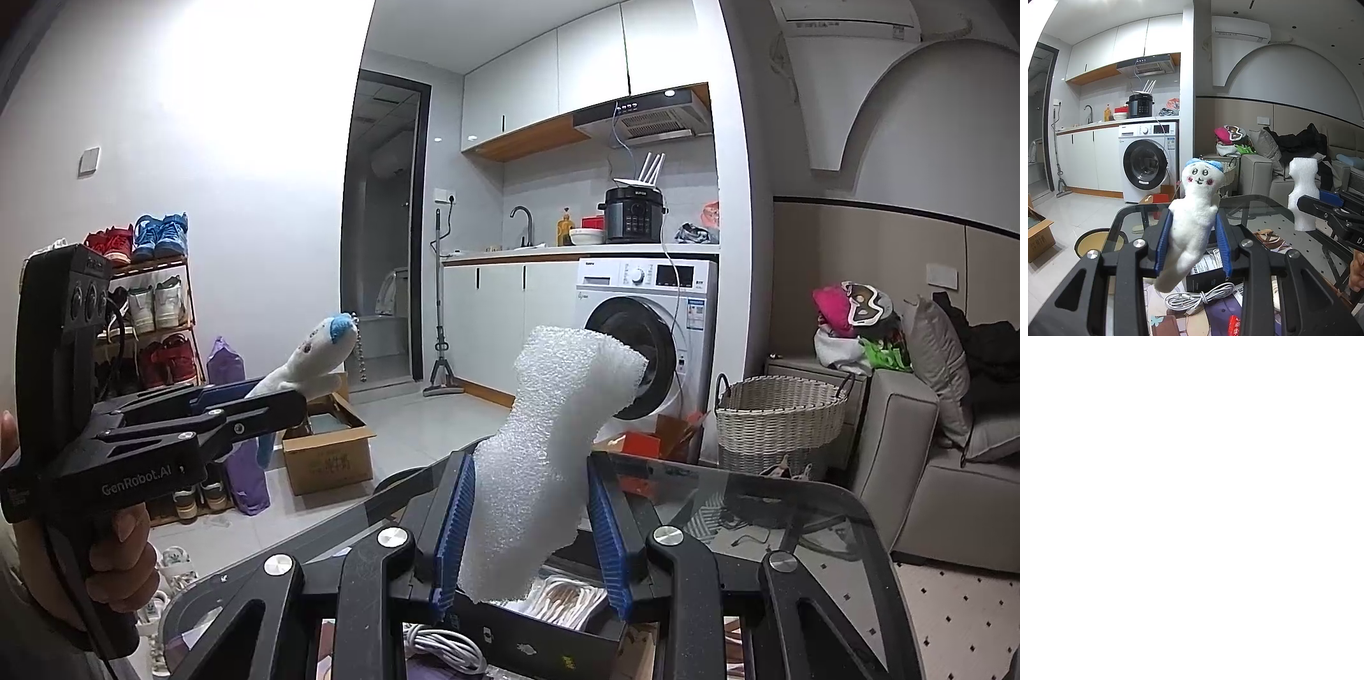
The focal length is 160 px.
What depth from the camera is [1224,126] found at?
71.80 inches

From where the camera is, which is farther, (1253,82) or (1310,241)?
(1253,82)

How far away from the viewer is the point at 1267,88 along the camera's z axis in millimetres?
1767

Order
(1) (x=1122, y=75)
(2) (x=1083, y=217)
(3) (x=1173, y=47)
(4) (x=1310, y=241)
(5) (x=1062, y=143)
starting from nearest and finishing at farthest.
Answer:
(4) (x=1310, y=241) → (2) (x=1083, y=217) → (3) (x=1173, y=47) → (5) (x=1062, y=143) → (1) (x=1122, y=75)

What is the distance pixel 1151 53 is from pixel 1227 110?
1159 millimetres

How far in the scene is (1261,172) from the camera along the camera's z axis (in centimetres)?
123.5

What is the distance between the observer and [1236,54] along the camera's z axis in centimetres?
164.3

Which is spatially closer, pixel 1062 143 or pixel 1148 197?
pixel 1148 197

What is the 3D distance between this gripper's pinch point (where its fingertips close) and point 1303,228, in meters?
0.135

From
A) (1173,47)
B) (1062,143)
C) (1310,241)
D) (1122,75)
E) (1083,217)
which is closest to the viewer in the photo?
(1310,241)

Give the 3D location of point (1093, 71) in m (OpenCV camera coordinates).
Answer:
(-1.365, -1.308, 1.492)

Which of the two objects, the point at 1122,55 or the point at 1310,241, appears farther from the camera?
the point at 1122,55

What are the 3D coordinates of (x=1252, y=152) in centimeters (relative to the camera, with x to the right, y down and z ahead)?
(62.1, -17.5, 165.1)

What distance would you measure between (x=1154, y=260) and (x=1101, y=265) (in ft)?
0.094

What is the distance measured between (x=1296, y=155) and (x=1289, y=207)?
1.439 meters

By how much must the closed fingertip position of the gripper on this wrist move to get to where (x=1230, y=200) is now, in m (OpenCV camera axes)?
(0.161, 0.112, 0.575)

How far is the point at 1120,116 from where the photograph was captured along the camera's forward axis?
1510 millimetres

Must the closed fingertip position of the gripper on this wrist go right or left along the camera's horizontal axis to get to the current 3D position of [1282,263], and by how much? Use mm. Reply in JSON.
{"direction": "right", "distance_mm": 45}

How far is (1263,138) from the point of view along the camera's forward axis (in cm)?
132.7

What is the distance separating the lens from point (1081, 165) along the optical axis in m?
1.617

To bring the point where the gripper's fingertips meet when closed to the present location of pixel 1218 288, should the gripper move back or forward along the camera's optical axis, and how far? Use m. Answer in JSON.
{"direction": "forward", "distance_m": 0.093}

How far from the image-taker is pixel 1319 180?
1.236 m

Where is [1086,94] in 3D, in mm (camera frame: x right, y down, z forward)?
(-1731, -1186, 1881)

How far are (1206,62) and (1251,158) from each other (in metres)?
1.395

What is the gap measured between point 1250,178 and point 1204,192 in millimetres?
1275

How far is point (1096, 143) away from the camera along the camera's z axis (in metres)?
1.541

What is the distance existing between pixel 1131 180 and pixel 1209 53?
6.056 ft
